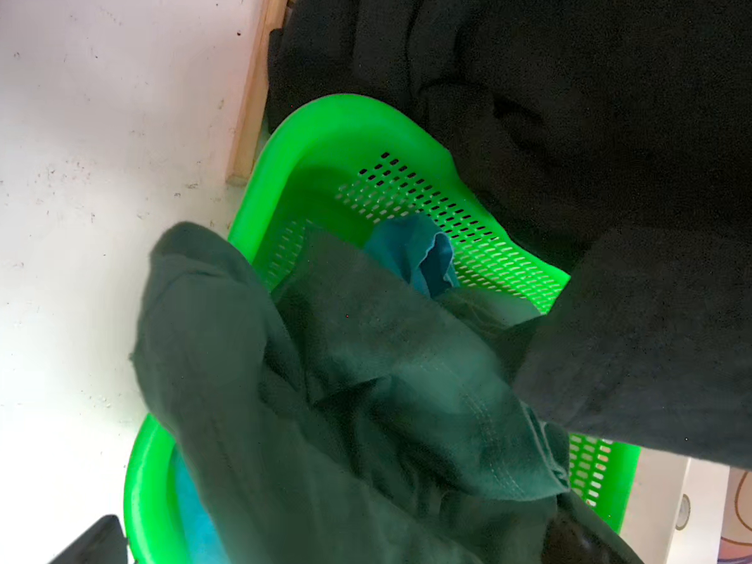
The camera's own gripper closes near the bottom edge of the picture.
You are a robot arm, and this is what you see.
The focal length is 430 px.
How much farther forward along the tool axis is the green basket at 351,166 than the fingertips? Approximately 21.9cm.
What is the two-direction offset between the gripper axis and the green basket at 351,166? 1.3cm right / 3.6cm up.
